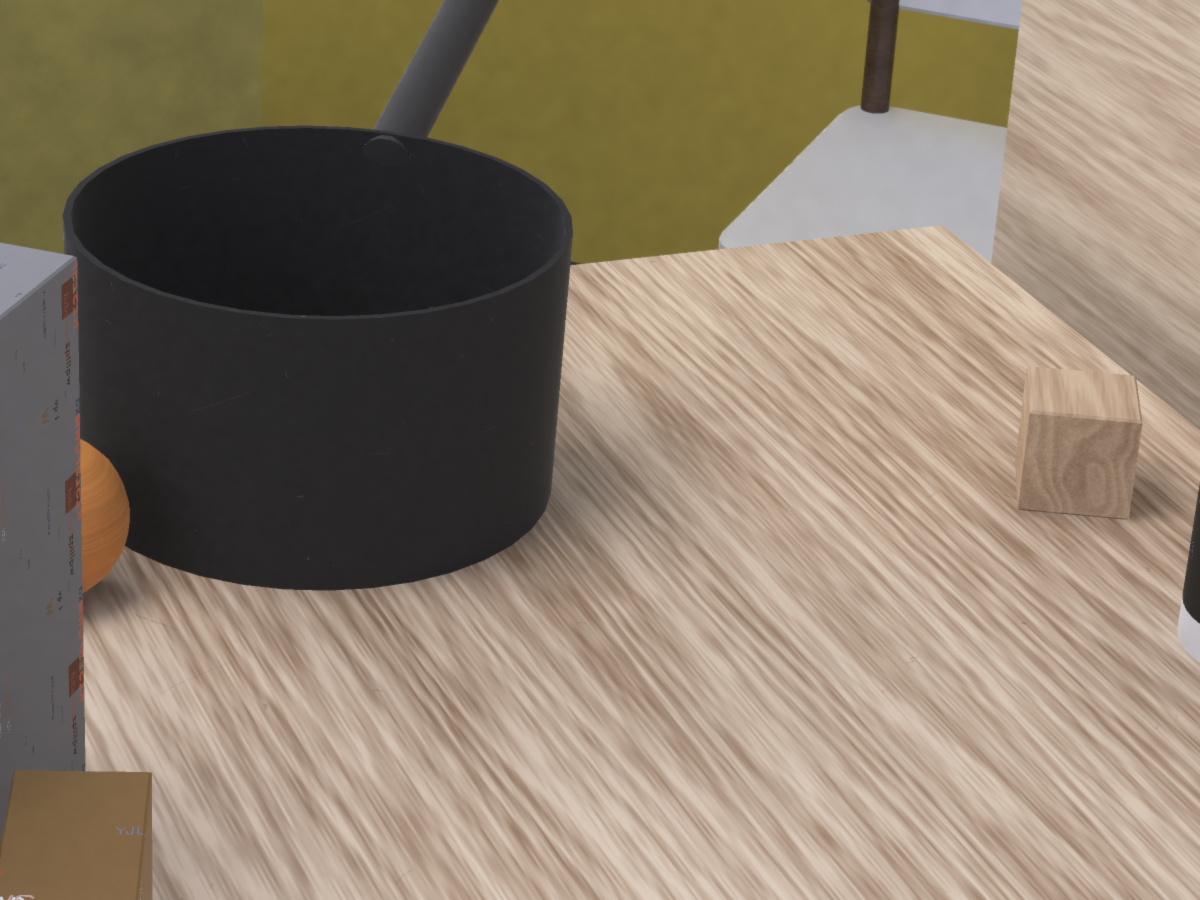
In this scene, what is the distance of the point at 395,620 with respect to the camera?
122.1cm

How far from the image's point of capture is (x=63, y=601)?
3.429ft

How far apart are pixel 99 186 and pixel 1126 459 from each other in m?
0.431

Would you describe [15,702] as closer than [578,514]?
Yes

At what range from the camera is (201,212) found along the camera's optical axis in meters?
1.357

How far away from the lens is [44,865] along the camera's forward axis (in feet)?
2.964

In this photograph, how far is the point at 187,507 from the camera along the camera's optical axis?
4.041 ft

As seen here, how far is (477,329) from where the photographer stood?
121.3 cm

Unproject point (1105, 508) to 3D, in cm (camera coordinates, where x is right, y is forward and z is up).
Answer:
(20.8, 132.8, -2.4)

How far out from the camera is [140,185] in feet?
4.359

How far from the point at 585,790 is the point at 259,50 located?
175.9cm

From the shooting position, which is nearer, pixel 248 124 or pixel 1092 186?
pixel 1092 186

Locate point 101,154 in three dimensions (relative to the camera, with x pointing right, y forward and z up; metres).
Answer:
(-0.428, 2.778, 0.254)

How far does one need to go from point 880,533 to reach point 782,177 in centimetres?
167.5

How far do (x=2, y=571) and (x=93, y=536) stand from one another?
195 millimetres

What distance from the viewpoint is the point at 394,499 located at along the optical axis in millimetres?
1227

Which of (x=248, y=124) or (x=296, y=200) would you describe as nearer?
(x=296, y=200)
